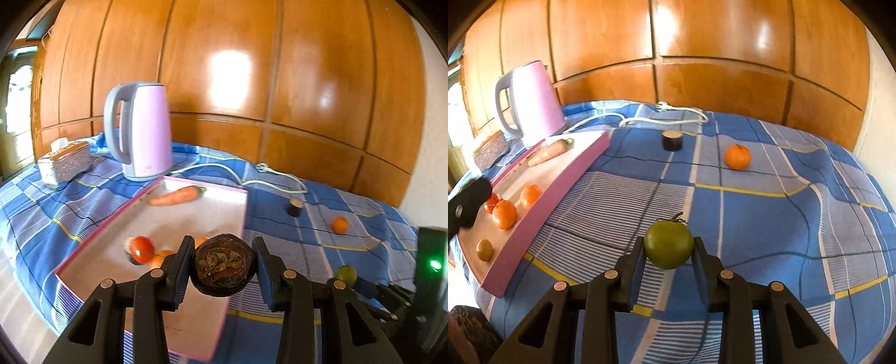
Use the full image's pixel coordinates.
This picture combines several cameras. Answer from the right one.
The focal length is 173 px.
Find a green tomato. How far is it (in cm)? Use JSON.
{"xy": [668, 244], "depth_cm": 10.1}
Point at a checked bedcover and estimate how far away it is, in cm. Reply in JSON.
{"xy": [770, 224], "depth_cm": 16.3}
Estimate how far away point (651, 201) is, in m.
0.20
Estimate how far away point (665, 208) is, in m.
0.19
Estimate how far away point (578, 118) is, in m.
0.47
